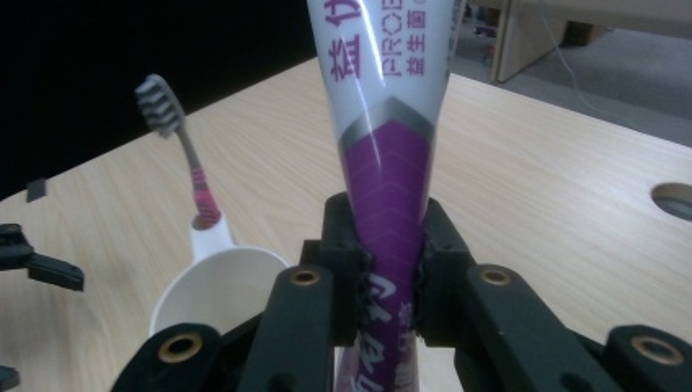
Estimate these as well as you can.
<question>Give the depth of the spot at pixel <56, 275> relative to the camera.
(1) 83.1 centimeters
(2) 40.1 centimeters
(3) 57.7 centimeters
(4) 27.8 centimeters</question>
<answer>(4) 27.8 centimeters</answer>
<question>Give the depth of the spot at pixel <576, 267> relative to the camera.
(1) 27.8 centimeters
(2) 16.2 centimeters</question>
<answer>(1) 27.8 centimeters</answer>
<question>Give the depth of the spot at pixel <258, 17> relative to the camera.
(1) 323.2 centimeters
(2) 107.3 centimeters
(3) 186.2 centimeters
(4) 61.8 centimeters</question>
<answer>(4) 61.8 centimeters</answer>
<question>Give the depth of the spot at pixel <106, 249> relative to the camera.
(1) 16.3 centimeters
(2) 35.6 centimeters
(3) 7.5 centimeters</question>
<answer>(2) 35.6 centimeters</answer>
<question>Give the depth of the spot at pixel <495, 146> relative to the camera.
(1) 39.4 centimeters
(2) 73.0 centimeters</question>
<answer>(1) 39.4 centimeters</answer>
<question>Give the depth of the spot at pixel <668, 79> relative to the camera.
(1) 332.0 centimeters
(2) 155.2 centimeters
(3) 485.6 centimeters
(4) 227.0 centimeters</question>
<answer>(2) 155.2 centimeters</answer>
